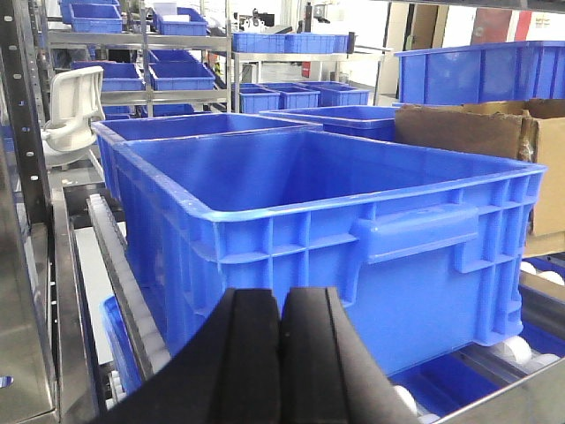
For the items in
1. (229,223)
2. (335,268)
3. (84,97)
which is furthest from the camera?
(84,97)

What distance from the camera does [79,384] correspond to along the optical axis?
342mm

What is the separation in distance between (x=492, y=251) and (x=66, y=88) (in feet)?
6.367

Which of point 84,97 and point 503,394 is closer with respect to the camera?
point 503,394

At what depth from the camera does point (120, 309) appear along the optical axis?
51.7 cm

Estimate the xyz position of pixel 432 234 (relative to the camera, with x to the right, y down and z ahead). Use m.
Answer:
(0.118, 0.031, 0.322)

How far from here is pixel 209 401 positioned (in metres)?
0.069

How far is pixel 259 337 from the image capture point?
0.091 metres

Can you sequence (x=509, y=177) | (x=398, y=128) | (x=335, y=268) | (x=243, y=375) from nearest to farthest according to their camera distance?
(x=243, y=375)
(x=335, y=268)
(x=509, y=177)
(x=398, y=128)

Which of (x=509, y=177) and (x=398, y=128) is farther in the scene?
(x=398, y=128)

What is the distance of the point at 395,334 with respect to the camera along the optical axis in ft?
1.149

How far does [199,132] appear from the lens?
1066 millimetres

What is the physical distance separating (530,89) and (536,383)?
91.5 cm

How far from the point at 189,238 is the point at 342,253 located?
0.105 metres

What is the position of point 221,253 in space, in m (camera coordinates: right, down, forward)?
(-0.031, 0.038, 0.266)

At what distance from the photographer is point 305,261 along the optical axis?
0.930 ft

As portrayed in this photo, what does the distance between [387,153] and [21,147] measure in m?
0.621

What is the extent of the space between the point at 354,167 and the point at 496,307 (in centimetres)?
27.6

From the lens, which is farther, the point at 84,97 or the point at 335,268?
the point at 84,97

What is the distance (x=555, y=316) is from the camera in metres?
0.487

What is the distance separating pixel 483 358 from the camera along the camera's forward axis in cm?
44.6

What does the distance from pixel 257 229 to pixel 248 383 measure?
19.1 cm

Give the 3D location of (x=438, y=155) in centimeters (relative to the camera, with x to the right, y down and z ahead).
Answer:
(18.6, -4.0, 49.1)
